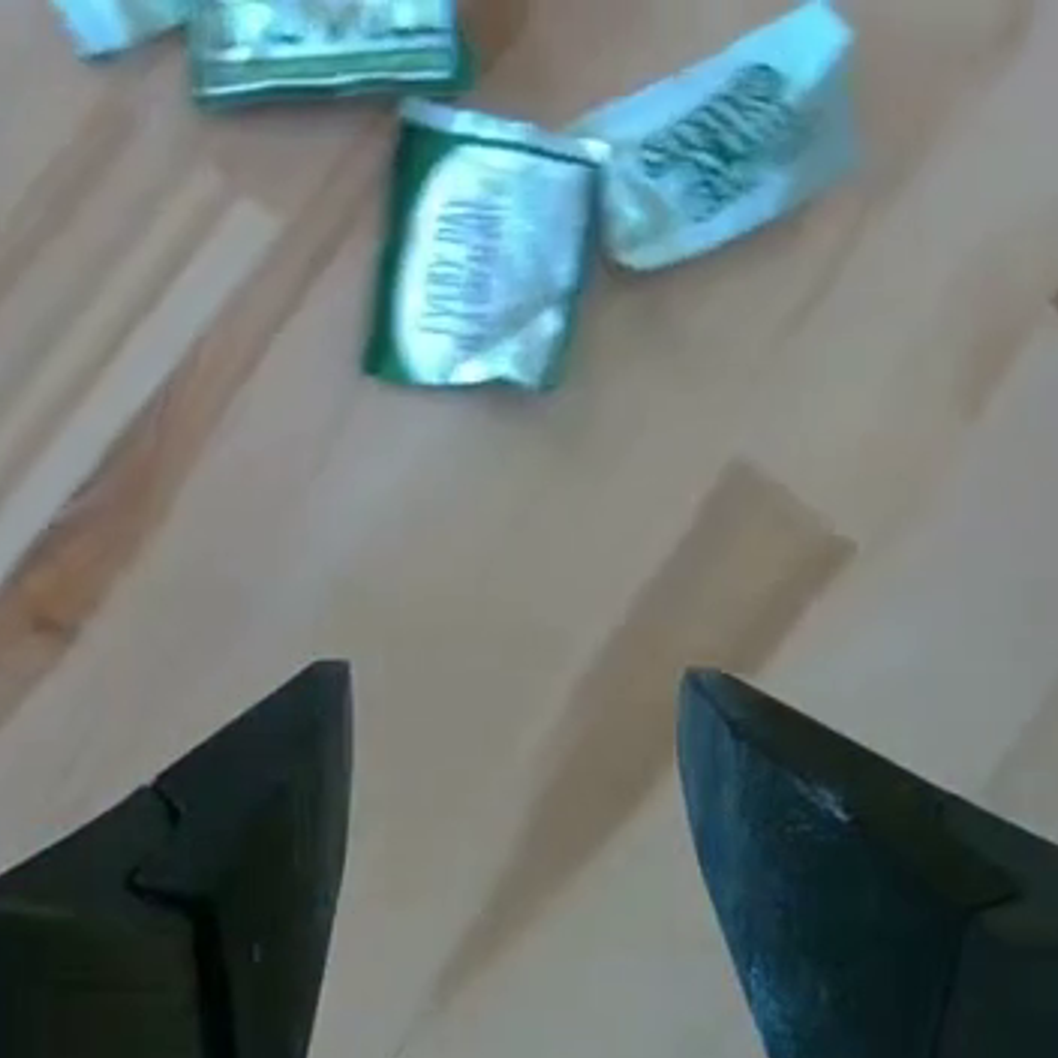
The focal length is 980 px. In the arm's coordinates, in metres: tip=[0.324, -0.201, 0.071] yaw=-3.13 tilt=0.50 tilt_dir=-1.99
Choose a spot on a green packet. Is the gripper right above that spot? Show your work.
Green packet: at (497, 181)
Spot straight below the gripper: (411, 695)
Error right in the picture ≈ 0.014 m
Error up in the picture ≈ 0.095 m
Picture right, in the arm's axes = (cos(yaw), sin(yaw)) = (cos(-3.13), sin(-3.13)) = (-1.000, -0.012)
Picture up, in the arm's axes = (-sin(yaw), cos(yaw)) = (0.012, -1.000)
Move = error right × picture right + error up × picture up = 0.014 × (-1.000, -0.012) + 0.095 × (0.012, -1.000) = (-0.013, -0.095) m
Target = tip + move = (0.324, -0.201) + (-0.013, -0.095) = (0.311, -0.296) m
Length of the move = √((-0.013)² + (-0.095)²) = 0.096 m
Lined up (within 0.02 m)? 0.096 ≥ 0.02, so no
